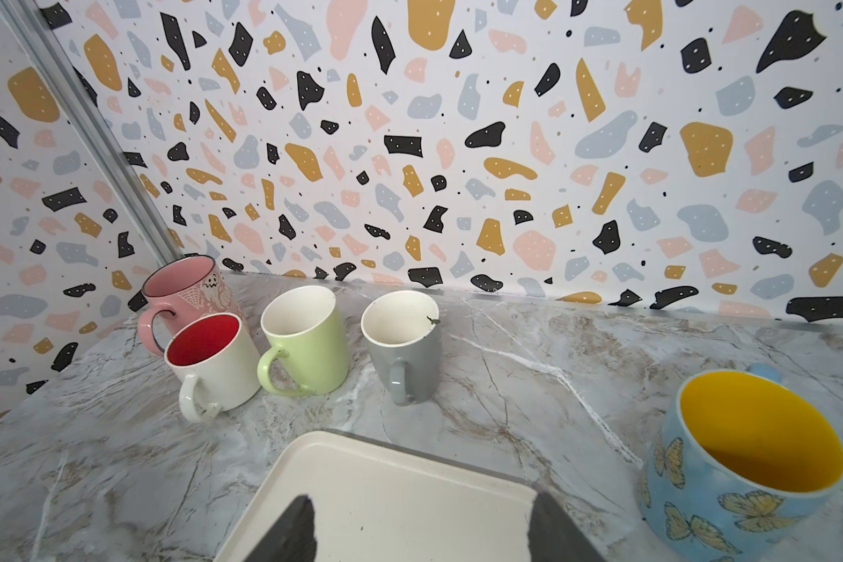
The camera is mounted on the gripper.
<question>If you cut the photo vertically between the butterfly mug located at (747, 462) and the pink mug located at (189, 292), would the pink mug located at (189, 292) be on the left-hand piece?</question>
<answer>Yes.</answer>
<question>Facing the camera, which way do I nudge the grey mug located at (400, 316) so it gets nearer the butterfly mug located at (747, 462), my right or left?</question>
<answer>Left.</answer>
<question>If a scanner read the photo column by column starting from the right, which would it reach first: the pink mug located at (189, 292) or the grey mug located at (400, 316)?</question>
<answer>The grey mug.</answer>
<question>A curtain is lowered over the photo from its top edge. Which of the butterfly mug located at (747, 462) or the grey mug located at (400, 316) gets covered first?</question>
<answer>The grey mug.</answer>
<question>Shifting the gripper to the camera's right: is that moving closer to the green mug located at (307, 345)?</question>
<answer>No.</answer>
